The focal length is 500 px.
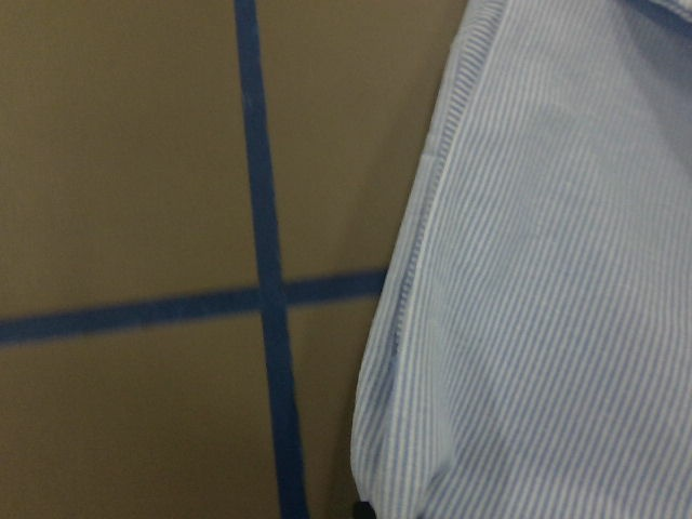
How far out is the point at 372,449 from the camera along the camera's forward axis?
162 mm

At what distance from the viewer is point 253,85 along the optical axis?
214 mm

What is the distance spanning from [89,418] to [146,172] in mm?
95

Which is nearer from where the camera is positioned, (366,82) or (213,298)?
(213,298)

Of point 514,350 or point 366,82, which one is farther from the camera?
point 366,82

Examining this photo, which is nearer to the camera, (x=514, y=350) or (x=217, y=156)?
(x=514, y=350)

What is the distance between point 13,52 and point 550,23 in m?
0.239

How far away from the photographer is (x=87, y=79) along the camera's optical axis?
0.217 meters

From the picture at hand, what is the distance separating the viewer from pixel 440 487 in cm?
15.8

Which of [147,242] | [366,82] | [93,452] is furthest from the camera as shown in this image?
[366,82]

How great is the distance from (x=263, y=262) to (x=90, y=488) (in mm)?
96

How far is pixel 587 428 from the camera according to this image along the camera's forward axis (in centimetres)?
16.9

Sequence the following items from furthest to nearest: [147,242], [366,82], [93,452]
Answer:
[366,82]
[147,242]
[93,452]

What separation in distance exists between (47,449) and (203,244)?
88 mm

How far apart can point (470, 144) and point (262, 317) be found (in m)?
0.104

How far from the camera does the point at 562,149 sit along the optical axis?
0.200 meters

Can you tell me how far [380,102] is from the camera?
8.30 inches

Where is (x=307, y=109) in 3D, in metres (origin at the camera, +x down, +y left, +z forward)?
(-0.064, 0.016, 0.210)

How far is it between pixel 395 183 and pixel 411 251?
0.030 meters

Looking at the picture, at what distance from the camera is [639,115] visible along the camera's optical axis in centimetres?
20.8

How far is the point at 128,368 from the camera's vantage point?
0.180m

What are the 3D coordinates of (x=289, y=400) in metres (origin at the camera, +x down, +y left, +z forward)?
(0.048, 0.020, 0.175)

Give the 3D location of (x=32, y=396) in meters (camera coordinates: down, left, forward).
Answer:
(0.047, 0.111, 0.178)
